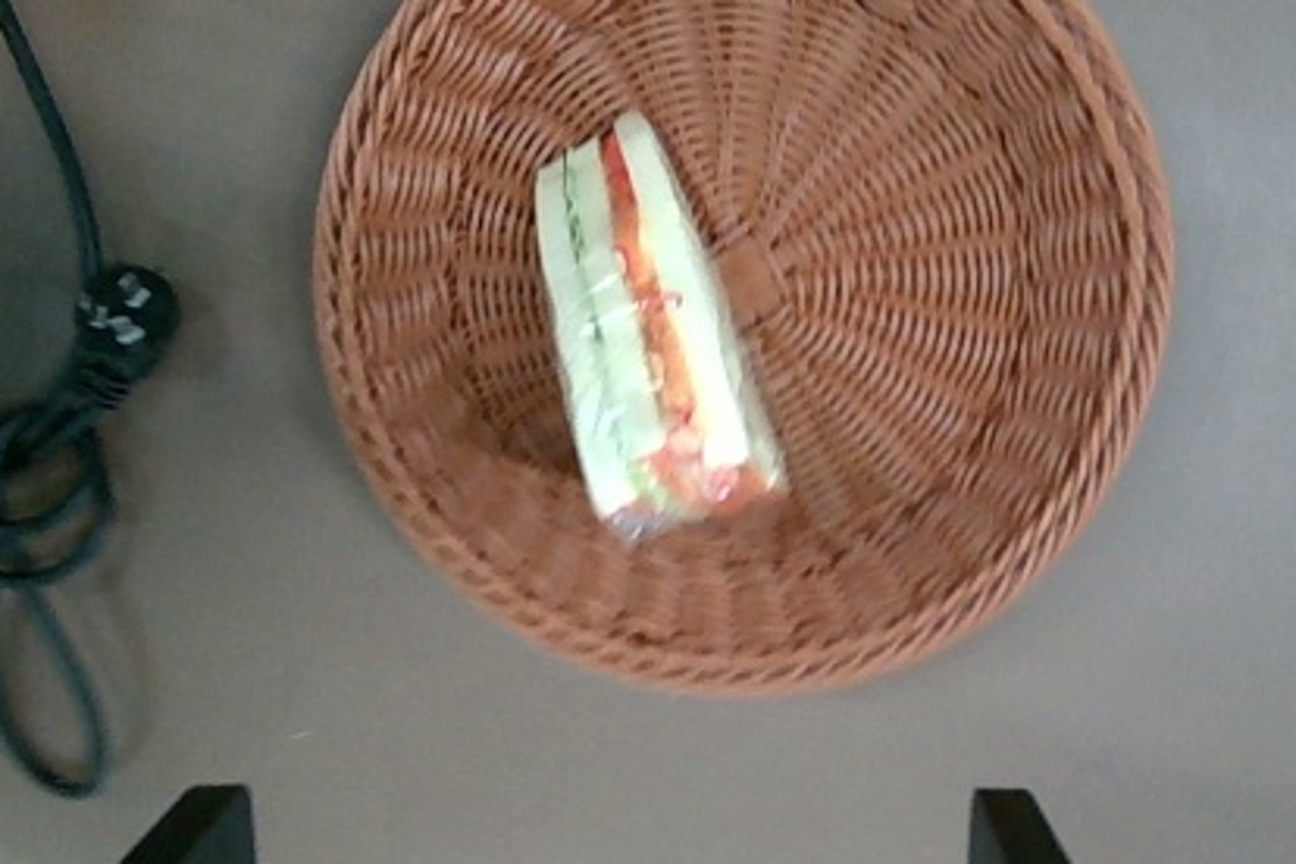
The basket at pixel [1022, 214] would vanish from the frame earliest under a pan in which direction, left or right? Format: JSON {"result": "left"}
Is the sandwich less likely than the basket at pixel [1022, 214] to fit entirely within the robot hand? Format: JSON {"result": "no"}
